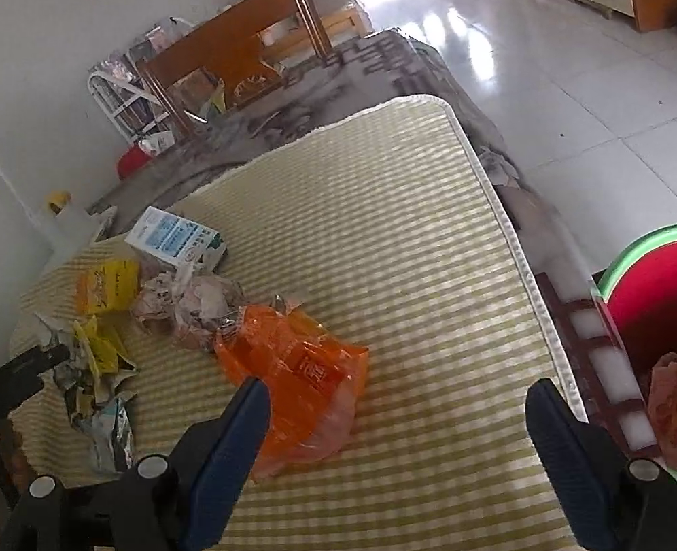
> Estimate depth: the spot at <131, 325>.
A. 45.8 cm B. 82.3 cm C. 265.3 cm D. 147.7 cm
A. 45.8 cm
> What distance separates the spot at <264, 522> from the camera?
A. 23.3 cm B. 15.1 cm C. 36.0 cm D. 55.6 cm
A. 23.3 cm
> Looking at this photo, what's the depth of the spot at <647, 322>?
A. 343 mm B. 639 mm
A. 343 mm
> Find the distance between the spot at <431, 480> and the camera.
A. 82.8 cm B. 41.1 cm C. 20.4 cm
C. 20.4 cm
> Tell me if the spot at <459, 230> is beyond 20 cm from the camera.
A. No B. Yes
B. Yes
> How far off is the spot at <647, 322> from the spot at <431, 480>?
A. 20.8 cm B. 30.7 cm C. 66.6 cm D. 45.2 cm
B. 30.7 cm
